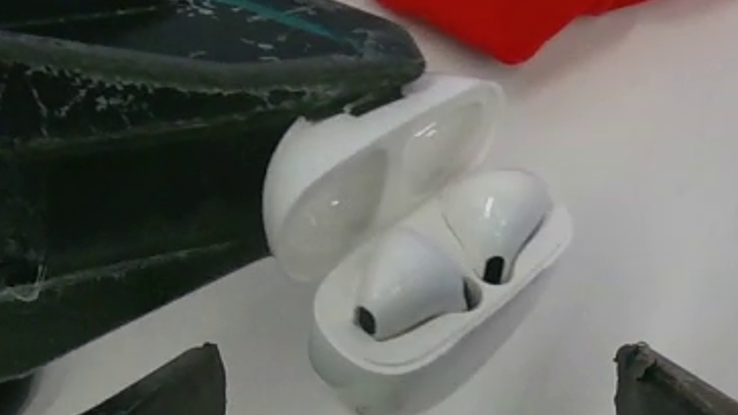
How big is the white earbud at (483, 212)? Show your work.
Physical size ~ 1.3 cm
Endpoints: (447, 191), (528, 239)
Size in pixels = sqrt((528 - 447)**2 + (239 - 191)**2) = 94 px
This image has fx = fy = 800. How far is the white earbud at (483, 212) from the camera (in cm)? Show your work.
Depth = focal length * physical size / size in pixels = 800 * 1.3 / 94 = 11.1 cm
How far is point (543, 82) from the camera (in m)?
0.298
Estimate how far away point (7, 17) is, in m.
0.107
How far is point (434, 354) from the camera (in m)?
0.103
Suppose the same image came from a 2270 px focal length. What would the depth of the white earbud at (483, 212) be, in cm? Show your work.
Depth = focal length * physical size / size in pixels = 2270 * 1.3 / 94 = 31.4 cm
